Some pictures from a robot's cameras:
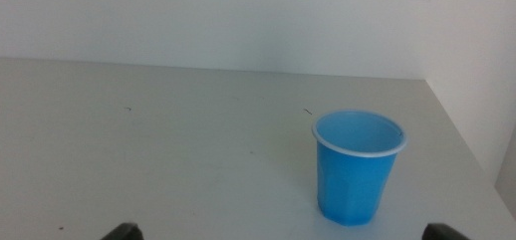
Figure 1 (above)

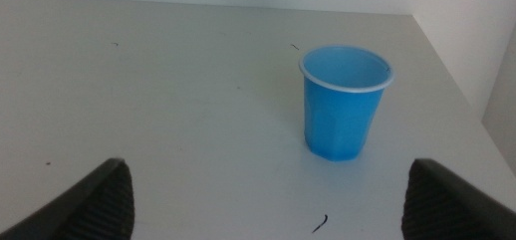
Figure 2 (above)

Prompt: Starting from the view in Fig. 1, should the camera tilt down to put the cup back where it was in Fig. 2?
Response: yes

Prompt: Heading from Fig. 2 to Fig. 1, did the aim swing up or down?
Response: up

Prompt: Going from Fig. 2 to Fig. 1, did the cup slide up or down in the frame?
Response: down

